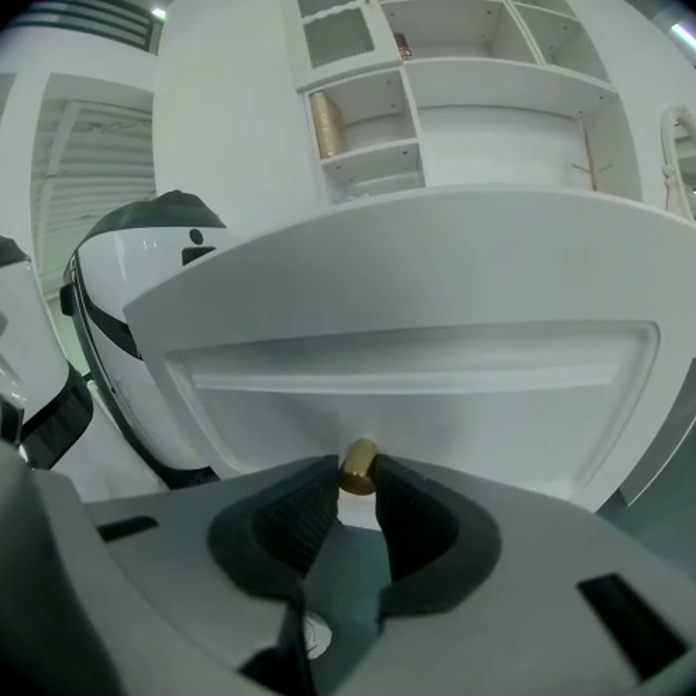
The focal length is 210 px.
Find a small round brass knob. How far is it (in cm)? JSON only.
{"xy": [358, 464], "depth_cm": 8.9}
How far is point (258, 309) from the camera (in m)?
0.081
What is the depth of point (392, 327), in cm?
7.2
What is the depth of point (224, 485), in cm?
5.0
